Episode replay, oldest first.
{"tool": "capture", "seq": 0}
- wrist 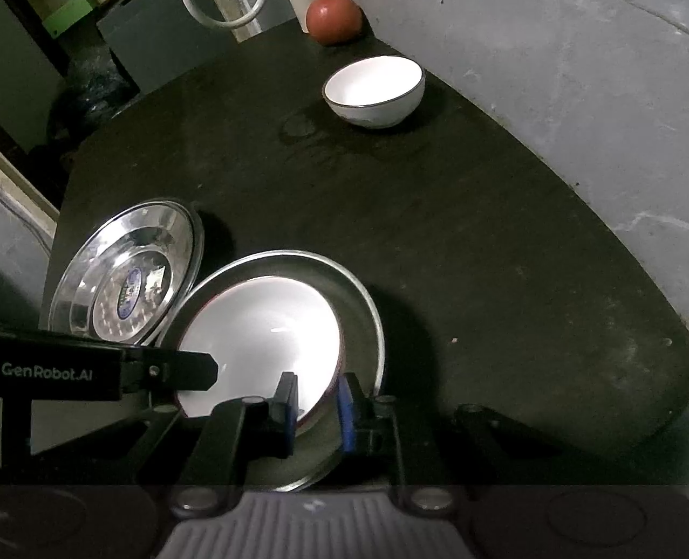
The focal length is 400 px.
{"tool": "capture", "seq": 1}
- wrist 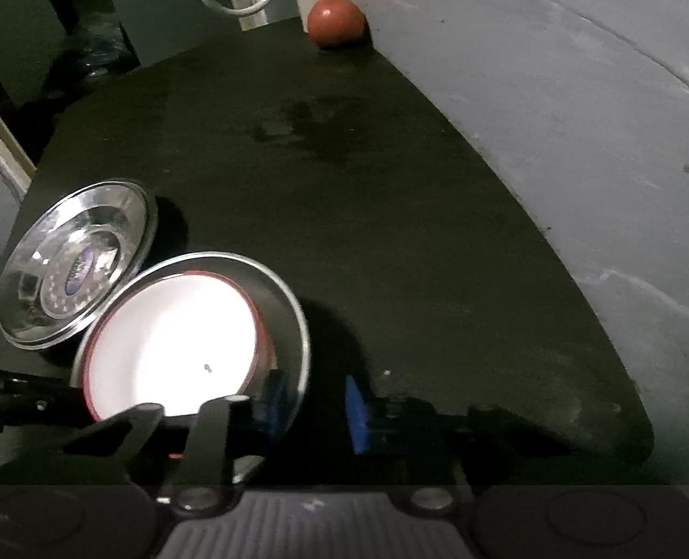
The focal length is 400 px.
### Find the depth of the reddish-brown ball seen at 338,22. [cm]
41.6

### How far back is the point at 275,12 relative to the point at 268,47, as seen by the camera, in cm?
25.4

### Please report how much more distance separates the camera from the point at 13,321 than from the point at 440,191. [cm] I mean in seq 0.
74.2

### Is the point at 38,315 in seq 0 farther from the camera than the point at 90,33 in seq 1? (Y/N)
N

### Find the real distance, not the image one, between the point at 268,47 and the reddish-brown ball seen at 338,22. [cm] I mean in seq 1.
12.2

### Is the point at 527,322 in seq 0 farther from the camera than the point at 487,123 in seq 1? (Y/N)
N

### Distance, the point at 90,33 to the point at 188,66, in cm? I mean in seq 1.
155.8

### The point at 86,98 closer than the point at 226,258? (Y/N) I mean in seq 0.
N

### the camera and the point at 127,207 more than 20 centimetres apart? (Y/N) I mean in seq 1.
Y

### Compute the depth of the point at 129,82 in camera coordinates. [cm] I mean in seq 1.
52.1

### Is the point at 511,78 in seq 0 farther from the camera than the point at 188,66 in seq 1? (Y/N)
N

